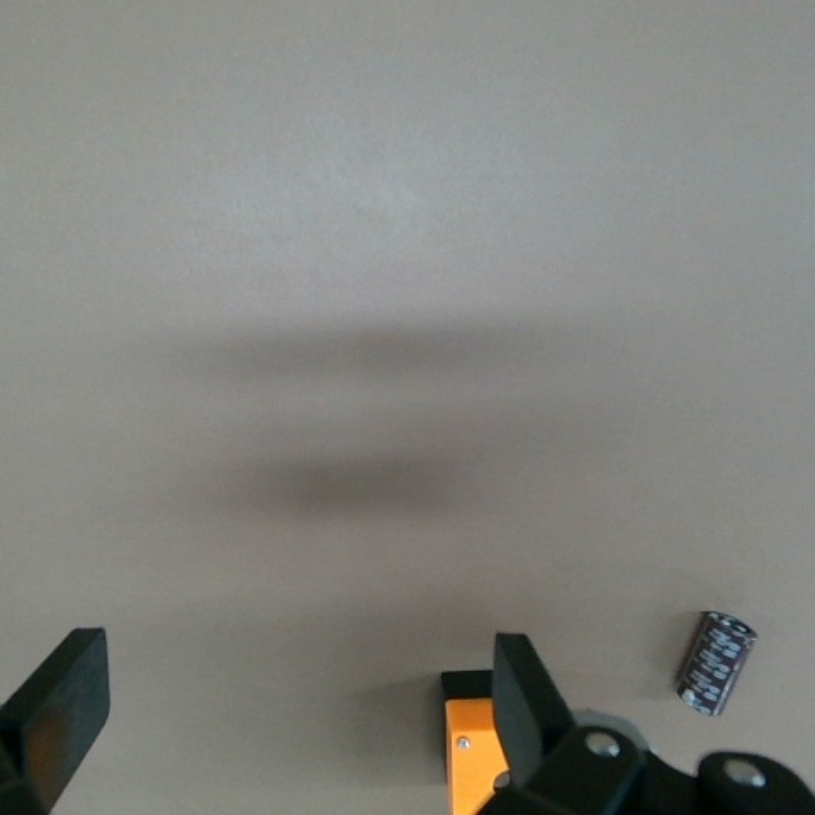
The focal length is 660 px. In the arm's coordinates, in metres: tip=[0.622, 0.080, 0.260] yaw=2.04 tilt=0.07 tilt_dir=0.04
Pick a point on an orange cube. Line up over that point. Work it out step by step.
Orange cube: pixel (469, 764)
Where the gripper would land: (341, 430)
Error right in the picture ≈ 0.077 m
Error up in the picture ≈ -0.202 m
Picture right, in the arm's axes = (cos(yaw), sin(yaw)) = (cos(2.04), sin(2.04)) = (-0.452, 0.892)
Picture up, in the arm's axes = (-sin(yaw), cos(yaw)) = (-0.892, -0.452)
Move = error right * picture right + error up * picture up = 0.077 * (-0.452, 0.892) + (-0.202) * (-0.892, -0.452) = (0.145, 0.160) m
Goal = tip + move = (0.622, 0.080) + (0.145, 0.160) = (0.767, 0.240) m
Distance to move = sqrt(0.145^2 + 0.160^2) = 0.216 m
Lined up before the move (within 0.02 m)? 0.216 >= 0.02, so no
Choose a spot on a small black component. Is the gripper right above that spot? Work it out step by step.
Small black component: pixel (715, 663)
Where the gripper would land: (341, 430)
Error right in the picture ≈ 0.243 m
Error up in the picture ≈ -0.156 m
Picture right, in the arm's axes = (cos(yaw), sin(yaw)) = (cos(2.04), sin(2.04)) = (-0.452, 0.892)
Picture up, in the arm's axes = (-sin(yaw), cos(yaw)) = (-0.892, -0.452)
Move = error right * picture right + error up * picture up = 0.243 * (-0.452, 0.892) + (-0.156) * (-0.892, -0.452) = (0.029, 0.287) m
Goal = tip + move = (0.622, 0.080) + (0.029, 0.287) = (0.651, 0.367) m
Distance to move = sqrt(0.029^2 + 0.287^2) = 0.288 m
Lined up (within 0.02 m)? 0.288 >= 0.02, so no
